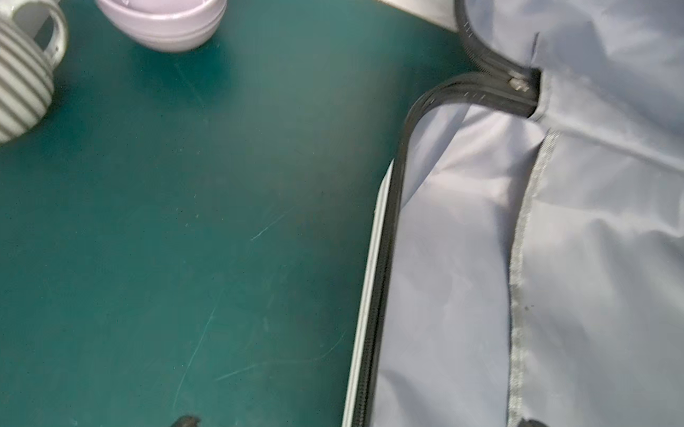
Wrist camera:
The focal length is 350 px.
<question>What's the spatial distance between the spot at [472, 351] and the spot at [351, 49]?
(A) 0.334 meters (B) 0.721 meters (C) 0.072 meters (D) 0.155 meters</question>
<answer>(A) 0.334 meters</answer>
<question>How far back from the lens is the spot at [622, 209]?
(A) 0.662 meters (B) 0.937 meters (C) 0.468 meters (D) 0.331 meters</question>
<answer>(D) 0.331 meters</answer>
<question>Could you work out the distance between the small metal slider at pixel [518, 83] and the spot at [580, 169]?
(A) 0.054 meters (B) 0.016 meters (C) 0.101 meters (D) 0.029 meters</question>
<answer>(C) 0.101 meters</answer>
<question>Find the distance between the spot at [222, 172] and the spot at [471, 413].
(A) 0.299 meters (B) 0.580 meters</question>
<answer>(A) 0.299 meters</answer>
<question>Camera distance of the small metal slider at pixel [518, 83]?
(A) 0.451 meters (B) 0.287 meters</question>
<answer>(B) 0.287 meters</answer>
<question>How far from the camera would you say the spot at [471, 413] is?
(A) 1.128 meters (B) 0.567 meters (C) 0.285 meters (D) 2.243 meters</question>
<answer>(C) 0.285 meters</answer>
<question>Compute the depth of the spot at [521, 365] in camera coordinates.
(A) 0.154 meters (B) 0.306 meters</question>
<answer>(B) 0.306 meters</answer>
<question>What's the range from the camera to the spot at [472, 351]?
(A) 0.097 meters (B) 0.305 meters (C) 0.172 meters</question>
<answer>(B) 0.305 meters</answer>
